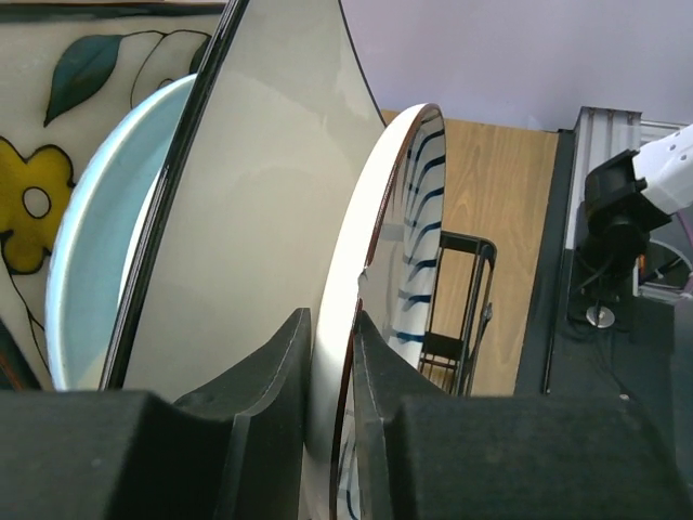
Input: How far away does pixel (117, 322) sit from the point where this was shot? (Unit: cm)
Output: ~9.5 cm.
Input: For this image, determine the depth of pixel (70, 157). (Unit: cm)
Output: ~16.1 cm.
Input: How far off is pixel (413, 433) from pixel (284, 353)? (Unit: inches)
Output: ~2.8 in.
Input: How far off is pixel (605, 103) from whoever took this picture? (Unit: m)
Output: ~0.699 m.
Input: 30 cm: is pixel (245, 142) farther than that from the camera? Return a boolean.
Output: False
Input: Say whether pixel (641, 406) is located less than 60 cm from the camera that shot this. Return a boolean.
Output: True
